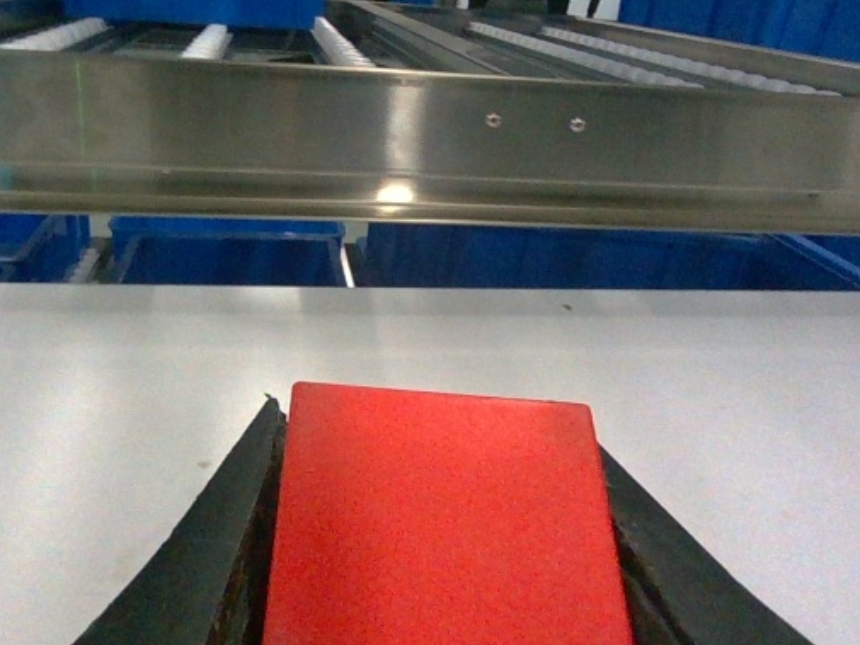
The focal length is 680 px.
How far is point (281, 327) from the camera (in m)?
0.49
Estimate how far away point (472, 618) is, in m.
0.07
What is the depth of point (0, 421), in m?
0.39
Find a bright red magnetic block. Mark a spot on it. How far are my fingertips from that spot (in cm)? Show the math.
Where the fingertips would meet: pixel (409, 423), depth ≈ 10.1 cm
Bright red magnetic block: pixel (445, 535), depth ≈ 7.1 cm
Ahead = object depth - fingertip depth = 7.1 - 10.1 = -3.0 cm
Right of the fingertips ≈ 0.1 cm
Down from the fingertips ≈ 0.5 cm
Straight-line distance = √(ahead² + right² + down²) = √((-3.0)² + 0.1² + 0.5²) = 3.0 cm
